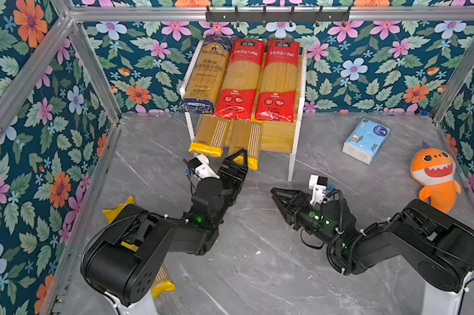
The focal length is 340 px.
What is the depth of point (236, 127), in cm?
95.8
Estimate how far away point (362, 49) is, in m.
1.062
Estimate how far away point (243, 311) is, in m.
0.825
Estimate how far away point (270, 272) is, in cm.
88.2
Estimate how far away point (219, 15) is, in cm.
93.7
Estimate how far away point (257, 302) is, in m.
0.834
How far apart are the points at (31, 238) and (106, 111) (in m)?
0.523
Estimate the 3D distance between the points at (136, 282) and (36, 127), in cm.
60.1
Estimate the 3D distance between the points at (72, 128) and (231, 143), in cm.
50.1
